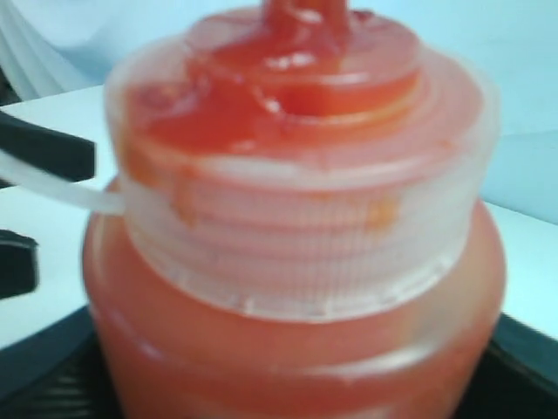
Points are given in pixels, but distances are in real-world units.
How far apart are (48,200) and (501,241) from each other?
0.46 m

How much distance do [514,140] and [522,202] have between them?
0.207 ft

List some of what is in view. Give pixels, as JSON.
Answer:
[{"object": "bottle", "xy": [296, 263]}]

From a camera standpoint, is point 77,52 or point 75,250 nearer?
point 75,250

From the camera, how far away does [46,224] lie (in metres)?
0.43

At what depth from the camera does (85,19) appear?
3.068 ft

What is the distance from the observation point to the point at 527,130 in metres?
0.39

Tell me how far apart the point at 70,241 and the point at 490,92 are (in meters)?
0.41

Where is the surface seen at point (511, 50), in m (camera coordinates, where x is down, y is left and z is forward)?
(-0.121, -0.198, 0.369)

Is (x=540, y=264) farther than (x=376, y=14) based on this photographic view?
No

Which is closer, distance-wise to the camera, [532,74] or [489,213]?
[532,74]

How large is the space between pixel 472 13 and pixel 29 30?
1193 millimetres

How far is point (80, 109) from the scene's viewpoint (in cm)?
77.5

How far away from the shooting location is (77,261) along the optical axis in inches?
14.69

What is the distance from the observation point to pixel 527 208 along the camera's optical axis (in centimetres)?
41.9

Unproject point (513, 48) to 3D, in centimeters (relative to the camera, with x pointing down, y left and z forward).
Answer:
(-12.1, -19.8, 36.7)

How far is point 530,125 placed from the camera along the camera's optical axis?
384 millimetres

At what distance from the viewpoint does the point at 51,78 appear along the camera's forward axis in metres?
1.19
